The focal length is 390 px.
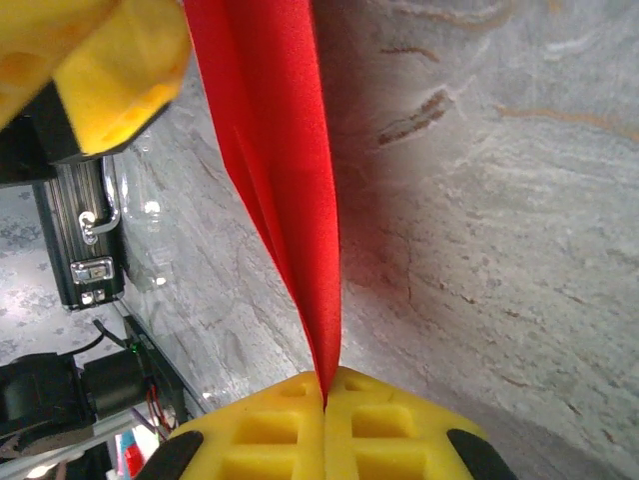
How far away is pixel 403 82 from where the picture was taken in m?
0.097

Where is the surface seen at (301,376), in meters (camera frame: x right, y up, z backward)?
(-0.004, -0.030, -0.085)

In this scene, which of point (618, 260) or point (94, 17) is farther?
point (94, 17)

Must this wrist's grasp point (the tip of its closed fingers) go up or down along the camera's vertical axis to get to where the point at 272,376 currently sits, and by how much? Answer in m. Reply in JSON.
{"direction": "down", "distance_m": 0.033}

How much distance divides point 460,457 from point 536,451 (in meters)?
0.047

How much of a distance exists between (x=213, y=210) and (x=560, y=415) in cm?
17.9

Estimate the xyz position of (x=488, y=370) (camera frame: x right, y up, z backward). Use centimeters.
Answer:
(4.1, -3.2, -9.5)

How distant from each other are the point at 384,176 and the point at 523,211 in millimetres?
39

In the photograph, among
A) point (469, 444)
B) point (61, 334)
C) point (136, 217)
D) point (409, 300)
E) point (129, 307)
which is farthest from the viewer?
point (61, 334)

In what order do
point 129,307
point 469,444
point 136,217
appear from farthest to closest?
1. point 129,307
2. point 136,217
3. point 469,444

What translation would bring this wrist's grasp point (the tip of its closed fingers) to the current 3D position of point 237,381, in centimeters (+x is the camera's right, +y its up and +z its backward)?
(-5.3, -5.1, -14.6)

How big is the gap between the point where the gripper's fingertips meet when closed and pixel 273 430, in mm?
23

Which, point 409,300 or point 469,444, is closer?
point 469,444

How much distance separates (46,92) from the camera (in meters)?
0.139

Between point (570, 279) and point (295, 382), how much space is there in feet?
0.195

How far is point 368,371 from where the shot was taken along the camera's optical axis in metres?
0.133

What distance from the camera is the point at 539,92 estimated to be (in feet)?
0.240

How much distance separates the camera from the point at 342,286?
0.441 feet

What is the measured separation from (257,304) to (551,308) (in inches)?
5.50

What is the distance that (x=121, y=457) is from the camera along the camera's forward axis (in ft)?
2.596

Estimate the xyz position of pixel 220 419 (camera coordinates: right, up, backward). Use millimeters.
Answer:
(-18, -31, -68)

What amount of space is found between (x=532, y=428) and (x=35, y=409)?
0.410 m

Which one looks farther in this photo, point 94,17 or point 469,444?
point 94,17

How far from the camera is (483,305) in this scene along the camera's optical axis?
9.2cm

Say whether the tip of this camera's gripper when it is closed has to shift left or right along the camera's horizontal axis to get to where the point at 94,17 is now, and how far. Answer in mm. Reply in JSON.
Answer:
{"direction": "left", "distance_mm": 55}

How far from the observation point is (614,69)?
6.4 cm

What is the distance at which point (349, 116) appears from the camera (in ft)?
0.374
